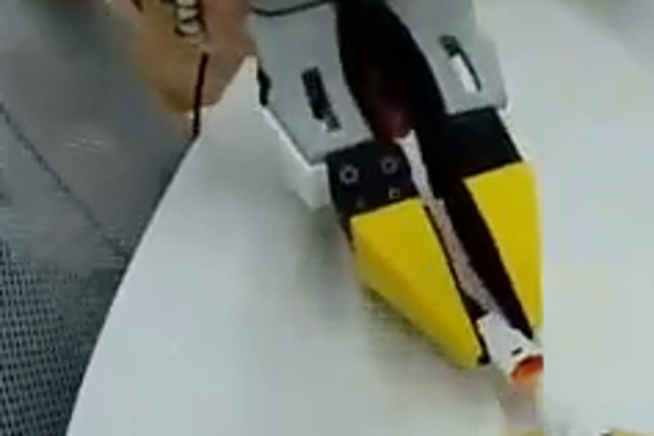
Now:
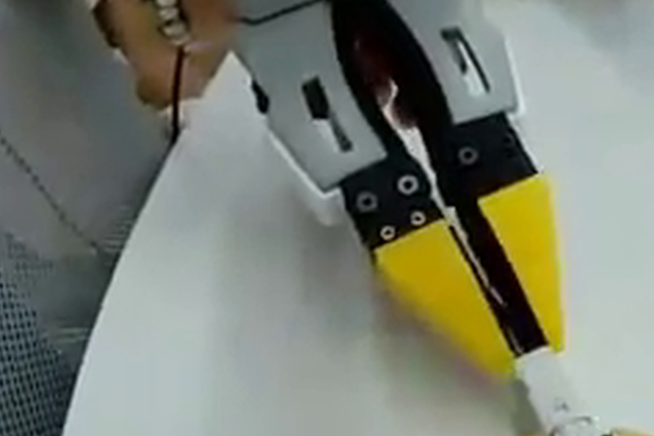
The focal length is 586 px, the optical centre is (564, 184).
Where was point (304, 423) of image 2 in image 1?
[311, 384]
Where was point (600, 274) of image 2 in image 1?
[606, 239]
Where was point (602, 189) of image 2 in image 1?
[610, 163]
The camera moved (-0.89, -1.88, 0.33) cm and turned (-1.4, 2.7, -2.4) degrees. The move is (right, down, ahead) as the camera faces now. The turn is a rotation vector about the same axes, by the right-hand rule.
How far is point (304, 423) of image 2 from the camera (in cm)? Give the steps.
Same point in image 1: (311, 384)
Lens distortion: too large to triangulate
Estimated depth ≈ 15.7 cm
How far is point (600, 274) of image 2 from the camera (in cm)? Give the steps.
Same point in image 1: (606, 239)
Lens distortion: small
With the camera's turn undone = (606, 239) rotated by (1.4, -2.7, 2.4) degrees = (576, 226)
Disparity in y = 226 - 274 = -48 px
Pixels from centre = 226 - 184 = 42 px
Depth = (focal length · move down - pixels from centre · move ahead) / disparity = (586 · (-1.88) - 42 · 0.33) / (-48) = (-1101.68 - 13.86) / (-48) = -1115.54 / (-48) = 23.2 cm
